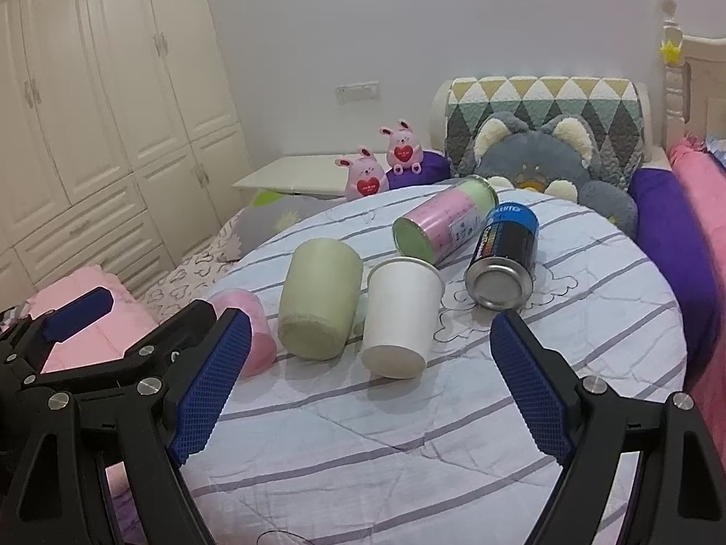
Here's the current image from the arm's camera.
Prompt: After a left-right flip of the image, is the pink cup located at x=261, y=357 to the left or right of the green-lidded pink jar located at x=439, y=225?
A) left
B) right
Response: B

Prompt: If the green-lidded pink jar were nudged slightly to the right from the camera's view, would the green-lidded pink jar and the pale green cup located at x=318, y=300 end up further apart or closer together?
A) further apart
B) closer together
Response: A

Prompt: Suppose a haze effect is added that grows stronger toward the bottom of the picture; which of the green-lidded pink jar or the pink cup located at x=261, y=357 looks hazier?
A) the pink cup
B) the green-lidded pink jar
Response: A

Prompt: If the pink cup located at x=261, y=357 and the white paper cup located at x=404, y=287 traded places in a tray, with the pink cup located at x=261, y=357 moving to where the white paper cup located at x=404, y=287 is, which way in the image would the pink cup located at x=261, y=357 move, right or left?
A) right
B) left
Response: A

